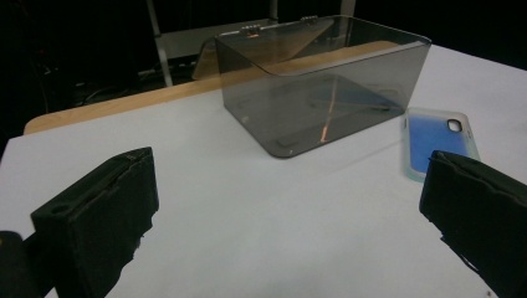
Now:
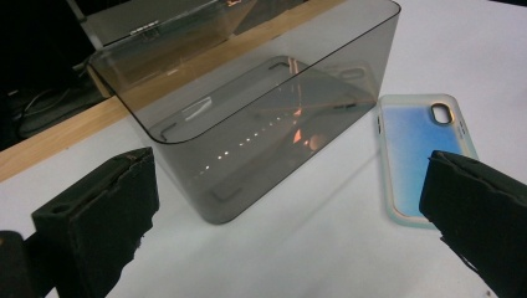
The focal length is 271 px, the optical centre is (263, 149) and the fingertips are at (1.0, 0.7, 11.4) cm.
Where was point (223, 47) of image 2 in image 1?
[285, 64]
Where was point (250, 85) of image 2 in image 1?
[307, 88]
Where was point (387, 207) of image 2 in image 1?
[405, 169]
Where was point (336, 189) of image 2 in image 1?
[367, 155]
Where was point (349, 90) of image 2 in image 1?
[385, 101]
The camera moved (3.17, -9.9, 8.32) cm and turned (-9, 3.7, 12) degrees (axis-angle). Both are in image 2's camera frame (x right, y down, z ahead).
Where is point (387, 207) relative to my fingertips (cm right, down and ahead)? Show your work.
Same point in image 1: (405, 169)
Lens distortion: small
Without the rotation = (405, 169) rotated by (9, -3.7, -12) degrees = (381, 99)
Shift in y = 99 − 207 = -108 px
Pixels from centre = 99 − 149 = -50 px
Depth = (focal length × move down − pixels from centre × move ahead) / shift = (271 × (-9.9) − (-50) × 8.32) / (-108) = (-2682.9 − (-416)) / (-108) = -2266.9 / (-108) = 21.0 cm
Right of the camera = (x − centre x) × depth / focal length = (387 − 263) × 21.0 / 271 = 9.6 cm
Down from the camera = (y − centre y) × depth / focal length = (207 − 149) × 21.0 / 271 = 4.5 cm
From the fingertips = (right, down, depth) − fingertips = (9.6, 4.5, 21.0) − (1.0, 0.7, 11.4) = (8.6, 3.8, 9.6) cm
Is that point where the fingertips would close? no
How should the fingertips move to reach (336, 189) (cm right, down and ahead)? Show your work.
Same point in image 1: (367, 155)
Lens distortion: small
Without the rotation = (367, 155) rotated by (9, -3.7, -12) degrees = (343, 93)
Shift in y = 93 − 189 = -96 px
Pixels from centre = 93 − 149 = -56 px
Depth = (focal length × move down − pixels from centre × move ahead) / shift = (271 × (-9.9) − (-56) × 8.32) / (-96) = (-2682.9 − (-465.92)) / (-96) = -2216.98 / (-96) = 23.1 cm
Right of the camera = (x − centre x) × depth / focal length = (336 − 263) × 23.1 / 271 = 6.2 cm
Down from the camera = (y − centre y) × depth / focal length = (189 − 149) × 23.1 / 271 = 3.4 cm
From the fingertips = (right, down, depth) − fingertips = (6.2, 3.4, 23.1) − (1.0, 0.7, 11.4) = (5.2, 2.7, 11.7) cm
Is that point where the fingertips would close? no
